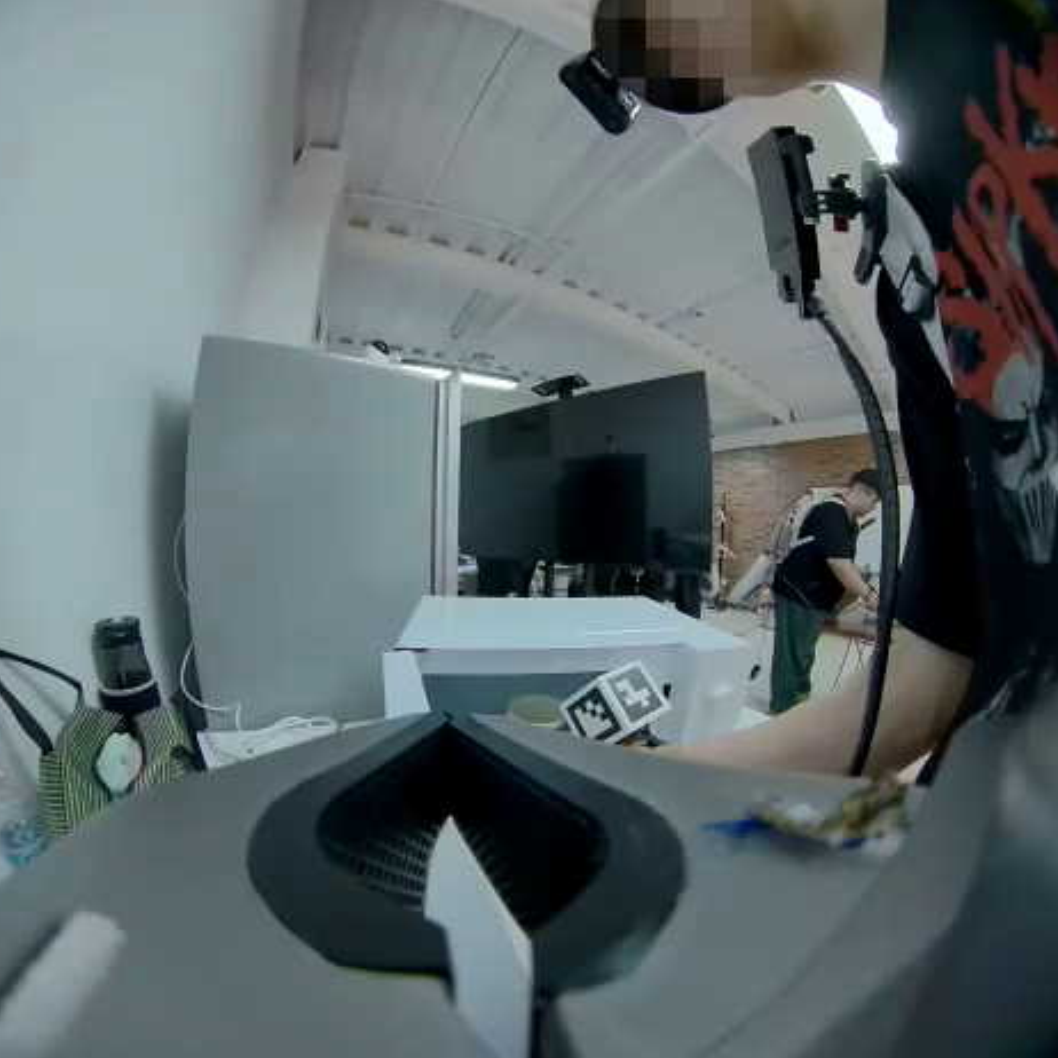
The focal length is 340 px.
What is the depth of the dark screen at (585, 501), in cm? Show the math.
Actual span ≈ 68.1 cm
Endpoints: (585, 397), (585, 562)
Span in the image = 562 - 397 = 165 px
Depth = focal length * actual span / span in the image = 340 * 68.1 / 165 = 140.3 cm
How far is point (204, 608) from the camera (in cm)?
52.4
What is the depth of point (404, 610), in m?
0.75
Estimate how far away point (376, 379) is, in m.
0.69
